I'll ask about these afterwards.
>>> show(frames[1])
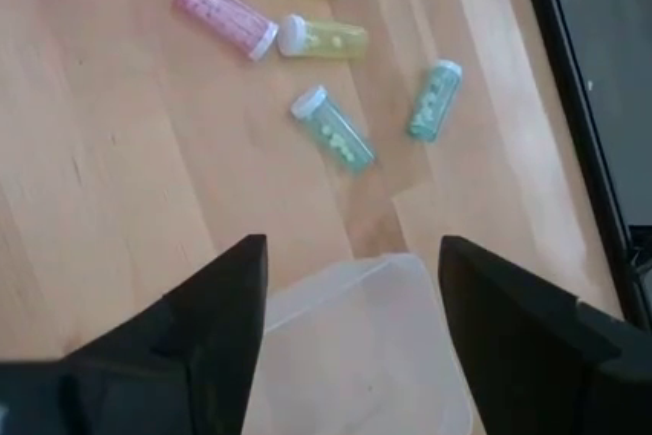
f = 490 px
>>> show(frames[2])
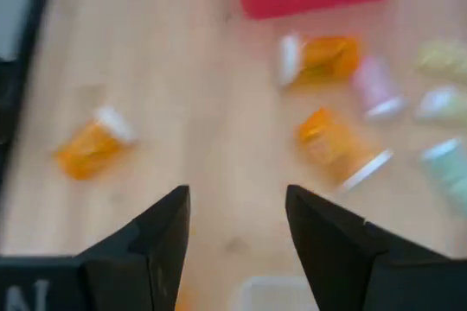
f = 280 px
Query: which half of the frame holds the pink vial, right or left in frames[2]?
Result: right
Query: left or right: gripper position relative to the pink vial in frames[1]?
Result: right
